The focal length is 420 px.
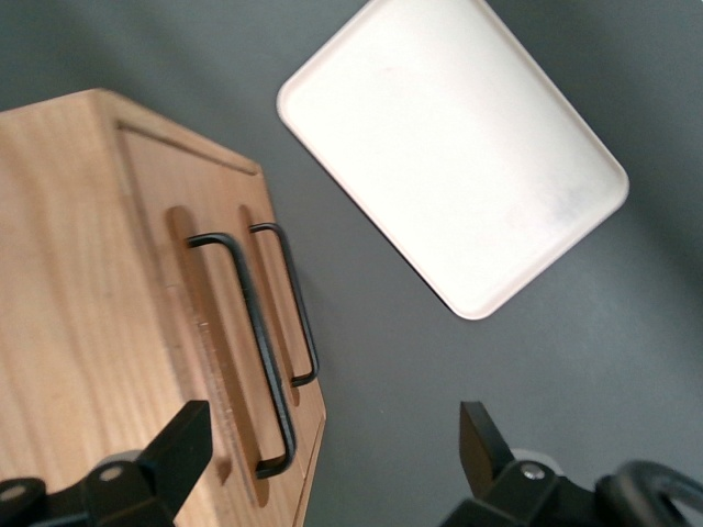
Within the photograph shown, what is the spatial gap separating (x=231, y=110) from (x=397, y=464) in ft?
1.685

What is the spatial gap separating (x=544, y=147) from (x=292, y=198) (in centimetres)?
31.6

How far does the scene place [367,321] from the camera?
0.551m

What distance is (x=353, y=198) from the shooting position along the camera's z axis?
1.733 feet

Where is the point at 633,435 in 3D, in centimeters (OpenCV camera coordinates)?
(36.7, 22.9, 55.7)

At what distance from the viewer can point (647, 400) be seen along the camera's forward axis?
1.806ft

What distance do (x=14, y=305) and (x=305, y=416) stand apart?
30.8cm

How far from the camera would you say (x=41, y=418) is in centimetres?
22.5

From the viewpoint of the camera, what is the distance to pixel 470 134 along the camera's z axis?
20.33 inches

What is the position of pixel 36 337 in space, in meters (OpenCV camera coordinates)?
(-0.168, 0.039, 0.219)

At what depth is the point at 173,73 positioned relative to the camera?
1.708 ft

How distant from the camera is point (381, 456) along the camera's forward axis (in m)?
0.574

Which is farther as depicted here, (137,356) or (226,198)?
(226,198)

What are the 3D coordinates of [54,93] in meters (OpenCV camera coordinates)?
(-0.382, -0.215, 0.529)

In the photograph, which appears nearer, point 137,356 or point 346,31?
point 137,356

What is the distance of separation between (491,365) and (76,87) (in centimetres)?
63.8

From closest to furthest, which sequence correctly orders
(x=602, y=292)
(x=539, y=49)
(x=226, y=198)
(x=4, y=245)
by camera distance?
(x=4, y=245)
(x=226, y=198)
(x=539, y=49)
(x=602, y=292)

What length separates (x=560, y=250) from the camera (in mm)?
530

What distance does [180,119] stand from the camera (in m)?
0.525

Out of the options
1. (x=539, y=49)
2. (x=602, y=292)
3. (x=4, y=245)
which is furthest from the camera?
(x=602, y=292)

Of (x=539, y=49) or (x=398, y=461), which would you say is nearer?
(x=539, y=49)

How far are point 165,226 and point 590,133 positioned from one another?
1.611ft

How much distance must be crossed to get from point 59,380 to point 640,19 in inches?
26.05
